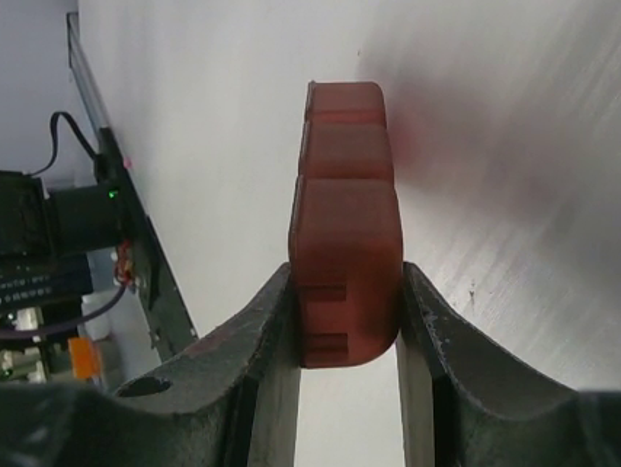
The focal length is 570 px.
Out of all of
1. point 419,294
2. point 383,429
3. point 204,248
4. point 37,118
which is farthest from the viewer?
point 37,118

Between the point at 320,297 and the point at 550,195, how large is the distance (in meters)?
0.060

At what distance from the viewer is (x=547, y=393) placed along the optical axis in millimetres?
68

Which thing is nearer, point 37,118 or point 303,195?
point 303,195

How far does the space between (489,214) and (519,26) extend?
0.161 ft

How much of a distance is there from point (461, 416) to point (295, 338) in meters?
0.053

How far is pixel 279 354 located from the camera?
89 mm

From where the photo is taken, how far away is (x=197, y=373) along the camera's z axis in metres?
0.081

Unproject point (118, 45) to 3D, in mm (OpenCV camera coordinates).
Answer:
(-169, -166, 511)

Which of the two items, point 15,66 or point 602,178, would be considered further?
point 15,66

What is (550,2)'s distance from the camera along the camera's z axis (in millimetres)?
119

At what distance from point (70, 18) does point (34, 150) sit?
0.219 meters

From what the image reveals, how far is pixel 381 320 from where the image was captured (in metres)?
0.122

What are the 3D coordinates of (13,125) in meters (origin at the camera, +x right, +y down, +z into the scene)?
(-0.406, -0.149, 0.814)

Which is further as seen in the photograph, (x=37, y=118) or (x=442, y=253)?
(x=37, y=118)

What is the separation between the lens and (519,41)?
12.9cm

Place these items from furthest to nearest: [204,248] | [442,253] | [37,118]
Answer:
[37,118], [204,248], [442,253]

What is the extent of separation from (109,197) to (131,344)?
0.222m

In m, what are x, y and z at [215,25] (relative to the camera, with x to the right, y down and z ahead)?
(-0.049, -0.109, 0.299)

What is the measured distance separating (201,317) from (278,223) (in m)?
0.181

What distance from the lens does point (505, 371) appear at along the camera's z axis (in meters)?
0.078

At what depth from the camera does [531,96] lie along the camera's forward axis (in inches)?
5.09

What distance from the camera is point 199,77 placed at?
1.108 feet
